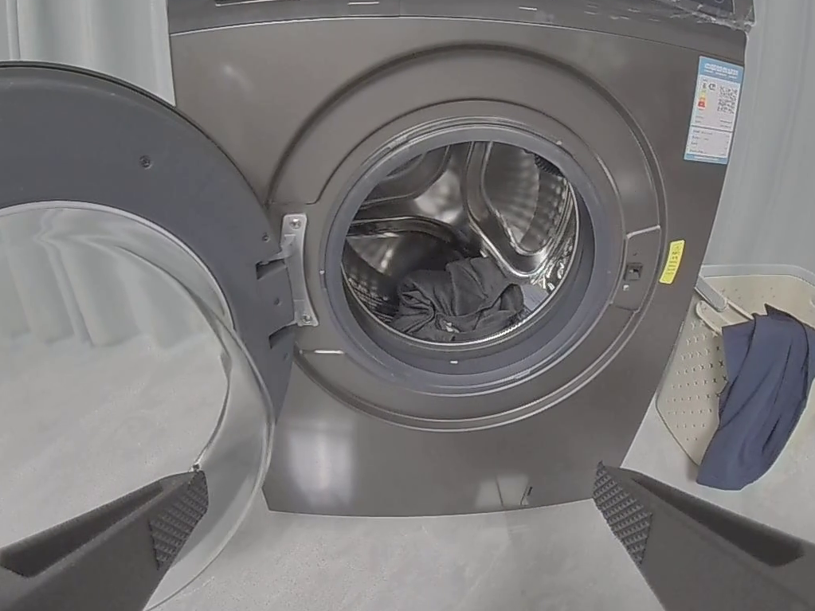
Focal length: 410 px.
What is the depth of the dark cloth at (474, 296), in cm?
68.7
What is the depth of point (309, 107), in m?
0.360
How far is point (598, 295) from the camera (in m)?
0.452
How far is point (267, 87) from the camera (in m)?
0.350
